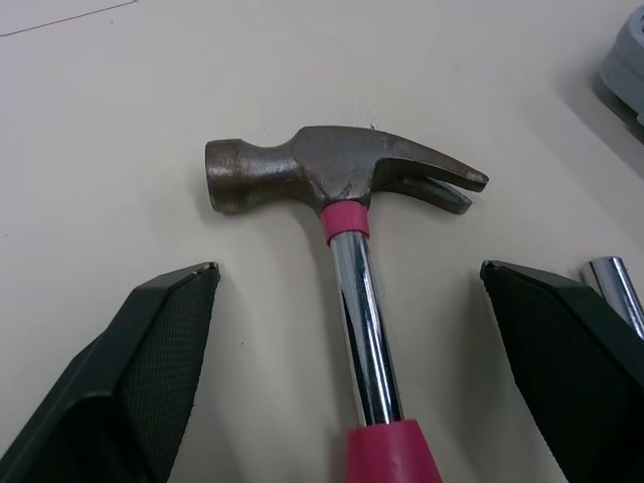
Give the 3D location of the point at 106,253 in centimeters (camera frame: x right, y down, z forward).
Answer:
(-5.7, 0.2, 10.6)

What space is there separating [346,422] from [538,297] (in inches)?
1.88

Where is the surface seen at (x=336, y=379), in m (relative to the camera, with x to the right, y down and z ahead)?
(0.004, 0.031, 0.091)

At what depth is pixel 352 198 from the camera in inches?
3.97

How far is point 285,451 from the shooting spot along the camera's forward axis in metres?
0.085

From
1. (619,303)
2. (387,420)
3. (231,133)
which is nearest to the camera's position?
(387,420)

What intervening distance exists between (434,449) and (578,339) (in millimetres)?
39

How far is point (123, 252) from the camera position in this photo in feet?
0.349

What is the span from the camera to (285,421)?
0.287ft

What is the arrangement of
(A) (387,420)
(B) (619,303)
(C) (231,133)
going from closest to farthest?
(A) (387,420) < (B) (619,303) < (C) (231,133)

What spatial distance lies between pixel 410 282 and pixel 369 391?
0.032 m

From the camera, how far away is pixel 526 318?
0.267 feet

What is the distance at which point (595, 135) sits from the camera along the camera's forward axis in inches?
5.07

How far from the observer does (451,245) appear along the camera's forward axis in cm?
10.7

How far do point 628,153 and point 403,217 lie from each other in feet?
0.261

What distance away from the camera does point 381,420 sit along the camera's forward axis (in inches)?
3.12

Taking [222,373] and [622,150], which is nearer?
[222,373]

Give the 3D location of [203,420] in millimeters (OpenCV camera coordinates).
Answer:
(-26, 39, 88)

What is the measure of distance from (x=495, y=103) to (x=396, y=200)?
0.184 feet

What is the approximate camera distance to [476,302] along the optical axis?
10.1cm

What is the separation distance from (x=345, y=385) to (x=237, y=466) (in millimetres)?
28

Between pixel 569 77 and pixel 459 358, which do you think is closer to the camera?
pixel 459 358
